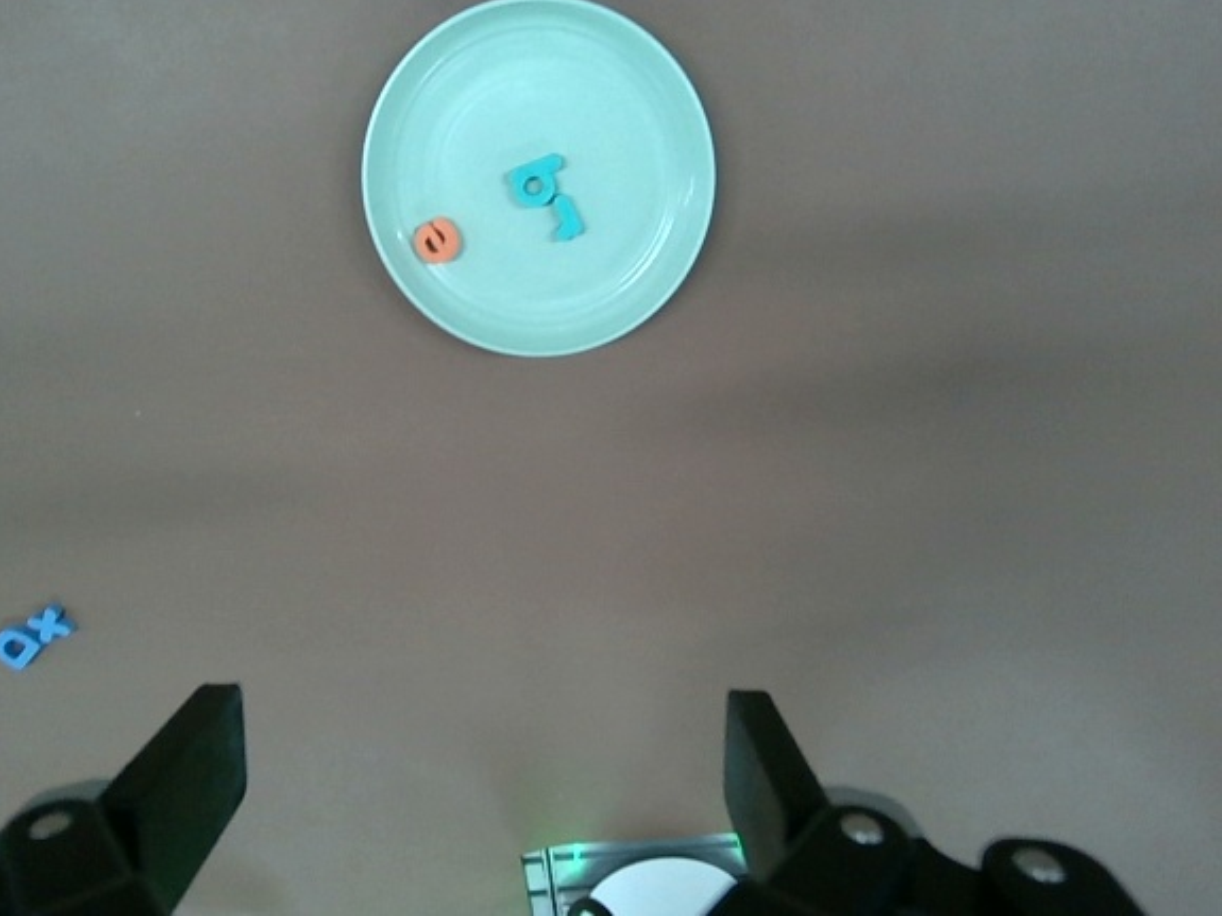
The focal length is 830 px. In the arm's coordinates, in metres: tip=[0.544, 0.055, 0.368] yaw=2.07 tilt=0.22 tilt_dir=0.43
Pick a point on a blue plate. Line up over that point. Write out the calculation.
Blue plate: pixel (534, 98)
Spot straight below the gripper: (531, 312)
Offset right in the picture ≈ 0.004 m
Offset up in the picture ≈ 0.123 m
Picture right, in the arm's axes = (cos(yaw), sin(yaw)) = (cos(2.07), sin(2.07)) = (-0.479, 0.878)
Picture up, in the arm's axes = (-sin(yaw), cos(yaw)) = (-0.878, -0.479)
Move = offset right × picture right + offset up × picture up = 0.004 × (-0.479, 0.878) + 0.123 × (-0.878, -0.479) = (-0.110, -0.055) m
Target = tip + move = (0.544, 0.055) + (-0.110, -0.055) = (0.434, 0.000) m
Distance to move = √((-0.110)² + (-0.055)²) = 0.123 m
Lined up to begin with (within 0.02 m)? 0.123 ≥ 0.02, so no
